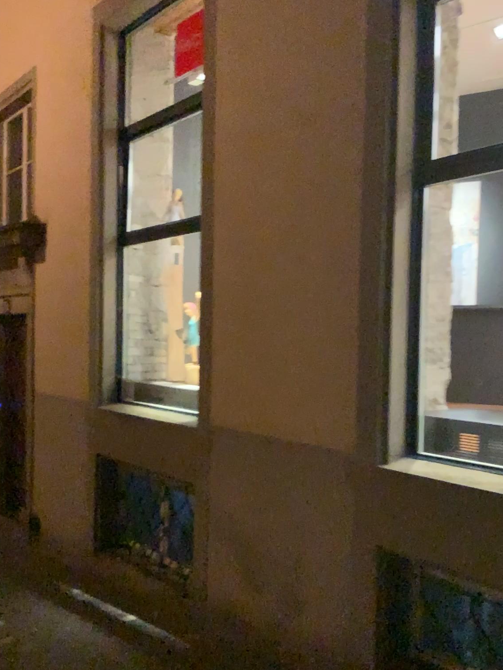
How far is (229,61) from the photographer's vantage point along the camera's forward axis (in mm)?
4352

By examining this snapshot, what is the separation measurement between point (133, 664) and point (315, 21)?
11.7 feet

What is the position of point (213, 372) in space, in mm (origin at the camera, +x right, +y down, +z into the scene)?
(-239, 234, 4405)

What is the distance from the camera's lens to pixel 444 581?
9.96 ft

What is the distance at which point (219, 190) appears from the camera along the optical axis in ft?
14.3

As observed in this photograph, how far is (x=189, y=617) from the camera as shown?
175 inches

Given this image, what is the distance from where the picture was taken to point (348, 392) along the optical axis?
11.4 ft

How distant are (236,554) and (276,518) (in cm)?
48

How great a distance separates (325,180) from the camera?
3.64 meters

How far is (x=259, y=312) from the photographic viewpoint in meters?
4.06

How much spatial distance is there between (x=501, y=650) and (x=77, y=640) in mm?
2453

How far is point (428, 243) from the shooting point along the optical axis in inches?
138

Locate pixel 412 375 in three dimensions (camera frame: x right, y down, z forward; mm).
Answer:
(767, 196, 3380)

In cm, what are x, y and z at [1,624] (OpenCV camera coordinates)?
(-157, 182, 442)

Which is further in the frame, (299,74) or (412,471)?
(299,74)

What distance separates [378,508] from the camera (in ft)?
10.7

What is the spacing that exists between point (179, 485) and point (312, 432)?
148 cm

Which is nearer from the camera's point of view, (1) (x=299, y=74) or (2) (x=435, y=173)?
(2) (x=435, y=173)

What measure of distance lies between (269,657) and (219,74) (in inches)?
135

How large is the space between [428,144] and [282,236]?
0.93 meters
